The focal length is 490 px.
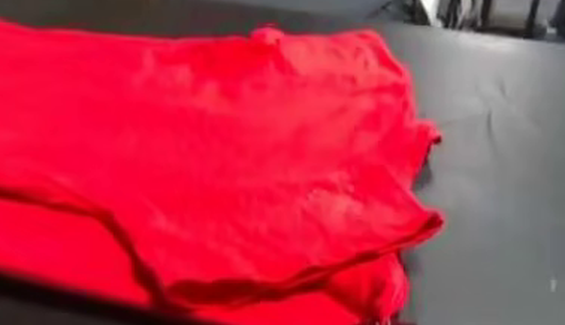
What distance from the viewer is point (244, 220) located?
0.892ft

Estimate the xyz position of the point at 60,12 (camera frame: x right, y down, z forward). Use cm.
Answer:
(-25.2, -17.0, 63.3)

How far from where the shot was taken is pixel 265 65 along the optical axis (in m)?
0.45

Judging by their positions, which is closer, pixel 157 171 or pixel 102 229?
pixel 102 229

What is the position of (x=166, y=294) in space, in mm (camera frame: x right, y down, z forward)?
(-52, 60, 228)

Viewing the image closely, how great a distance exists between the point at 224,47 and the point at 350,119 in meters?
0.16

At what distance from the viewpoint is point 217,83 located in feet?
1.40

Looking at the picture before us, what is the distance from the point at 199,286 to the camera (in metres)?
0.23

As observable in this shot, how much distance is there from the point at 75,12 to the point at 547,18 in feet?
12.15

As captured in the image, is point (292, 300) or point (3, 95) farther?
point (3, 95)

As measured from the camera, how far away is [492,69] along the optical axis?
0.51 metres

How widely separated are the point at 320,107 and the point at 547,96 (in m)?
0.24

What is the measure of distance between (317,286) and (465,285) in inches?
3.22

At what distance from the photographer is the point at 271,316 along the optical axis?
0.23 meters

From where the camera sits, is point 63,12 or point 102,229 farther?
point 63,12

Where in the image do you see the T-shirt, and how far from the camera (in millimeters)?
(145, 140), 352 millimeters

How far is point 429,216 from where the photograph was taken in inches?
10.37

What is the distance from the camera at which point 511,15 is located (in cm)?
339.2
